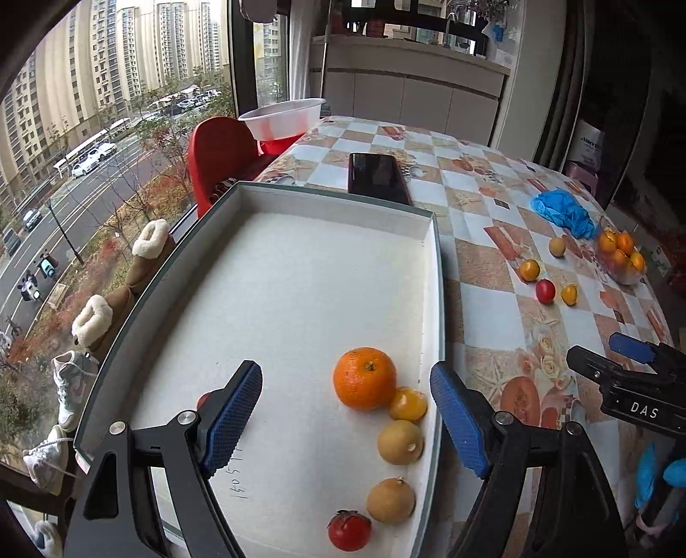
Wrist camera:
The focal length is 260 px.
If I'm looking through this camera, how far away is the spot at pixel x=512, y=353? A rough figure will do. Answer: 0.18 meters.
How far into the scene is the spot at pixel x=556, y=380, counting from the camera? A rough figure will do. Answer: 0.17 meters.
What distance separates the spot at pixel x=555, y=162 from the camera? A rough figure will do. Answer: 1.09 meters.
